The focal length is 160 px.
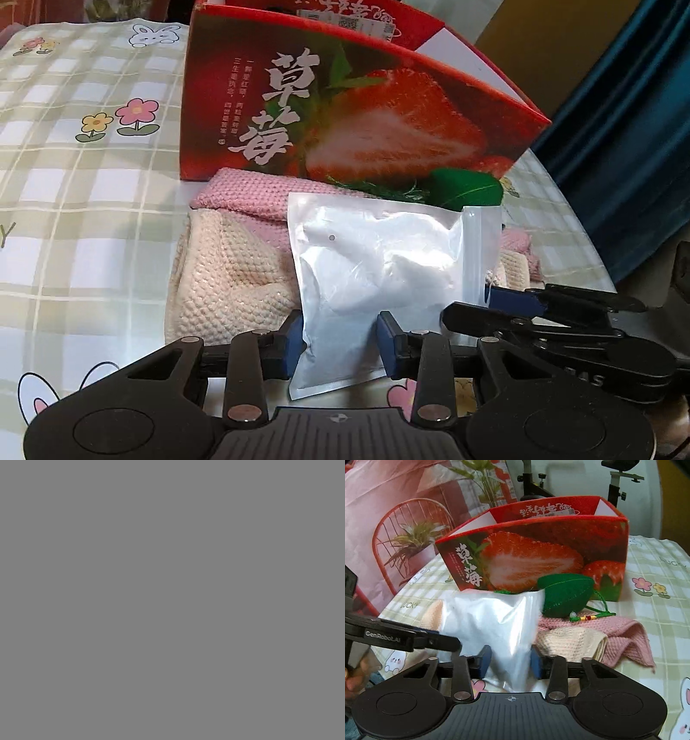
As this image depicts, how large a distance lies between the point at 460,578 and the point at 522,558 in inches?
5.66

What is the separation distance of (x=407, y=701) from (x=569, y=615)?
0.590ft

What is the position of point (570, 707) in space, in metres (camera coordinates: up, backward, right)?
(-0.035, -0.048, 0.022)

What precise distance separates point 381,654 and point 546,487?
1.494 metres

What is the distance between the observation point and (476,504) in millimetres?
732

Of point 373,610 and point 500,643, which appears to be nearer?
point 500,643

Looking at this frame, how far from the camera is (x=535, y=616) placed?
0.144m

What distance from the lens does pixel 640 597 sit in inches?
7.78

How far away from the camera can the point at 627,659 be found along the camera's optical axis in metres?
0.143

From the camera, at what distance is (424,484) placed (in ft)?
1.582

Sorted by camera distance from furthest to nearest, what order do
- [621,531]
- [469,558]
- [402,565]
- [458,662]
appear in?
[402,565], [469,558], [621,531], [458,662]

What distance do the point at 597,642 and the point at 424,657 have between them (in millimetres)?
258

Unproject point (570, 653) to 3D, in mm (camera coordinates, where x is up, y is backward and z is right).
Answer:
(-42, -144, 58)

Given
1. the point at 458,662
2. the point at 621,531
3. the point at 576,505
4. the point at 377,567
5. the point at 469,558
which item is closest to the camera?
the point at 458,662

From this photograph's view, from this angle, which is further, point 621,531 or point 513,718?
point 621,531

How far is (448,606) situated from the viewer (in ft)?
0.634

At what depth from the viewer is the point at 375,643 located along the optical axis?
10.9 cm

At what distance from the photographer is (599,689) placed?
53mm

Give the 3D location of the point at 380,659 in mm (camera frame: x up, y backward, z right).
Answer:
(-111, -270, -299)

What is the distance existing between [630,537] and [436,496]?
805 mm

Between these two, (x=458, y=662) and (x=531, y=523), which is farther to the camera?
(x=531, y=523)

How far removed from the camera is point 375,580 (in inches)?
19.36

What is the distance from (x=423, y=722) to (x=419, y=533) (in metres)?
0.760
